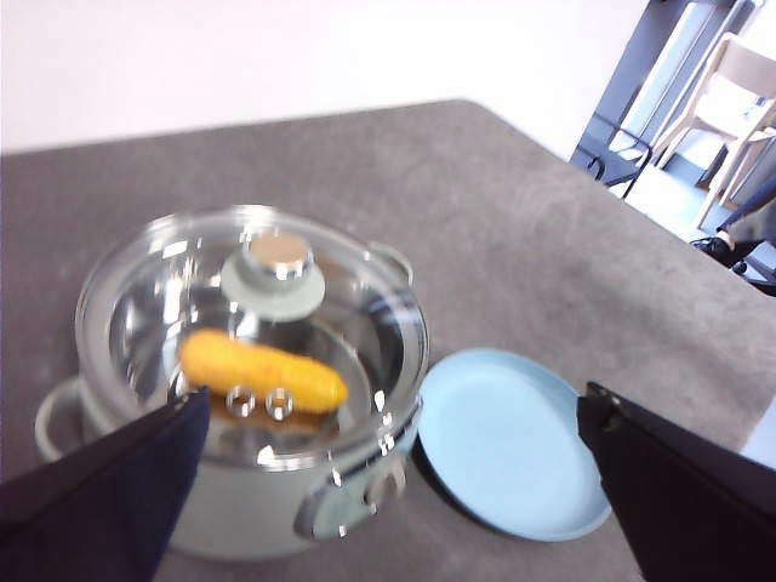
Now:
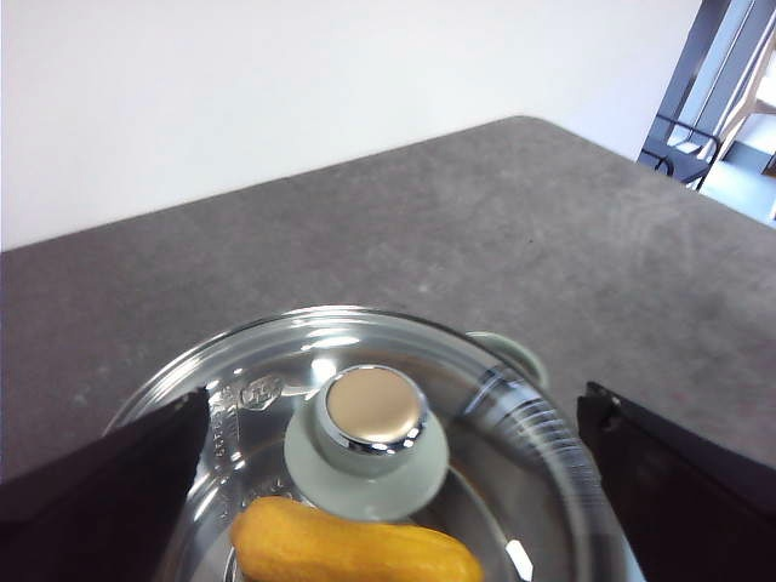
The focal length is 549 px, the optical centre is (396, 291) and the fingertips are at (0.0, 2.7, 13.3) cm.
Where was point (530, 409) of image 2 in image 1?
[391, 290]
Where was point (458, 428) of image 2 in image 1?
[342, 304]
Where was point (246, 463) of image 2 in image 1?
[200, 317]
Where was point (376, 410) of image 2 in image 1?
[280, 253]
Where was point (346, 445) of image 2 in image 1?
[260, 272]
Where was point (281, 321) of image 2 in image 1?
[228, 211]
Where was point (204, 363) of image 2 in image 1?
[175, 231]
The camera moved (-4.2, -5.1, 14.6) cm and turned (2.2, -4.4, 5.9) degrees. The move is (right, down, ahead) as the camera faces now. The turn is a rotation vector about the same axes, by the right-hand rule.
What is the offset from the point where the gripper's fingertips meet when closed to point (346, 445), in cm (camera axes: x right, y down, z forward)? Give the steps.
In image 1: (260, 272)
Lens distortion: small
Without the rotation = (260, 272) rotated by (-2.2, 4.4, -5.9) degrees = (304, 305)
Disparity in y = 305 - 445 = -140 px
Pixels from centre = 305 - 291 = 14 px
Depth = (focal length * move down - pixels from centre * move ahead) / disparity = (549 * (-5.1) - 14 * 14.6) / (-140) = (-2799.9 - 204.4) / (-140) = -3004.3 / (-140) = 21.5 cm
Right of the camera = (x - centre x) * depth / focal length = (346 - 396) * 21.5 / 549 = -2.0 cm
Down from the camera = (y - centre y) * depth / focal length = (445 - 291) * 21.5 / 549 = 6.0 cm
From the fingertips = (right, down, depth) - fingertips = (-2.0, 6.0, 21.5) - (0.0, 2.7, 13.3) = (-2.0, 3.3, 8.2) cm
Between the fingers? no
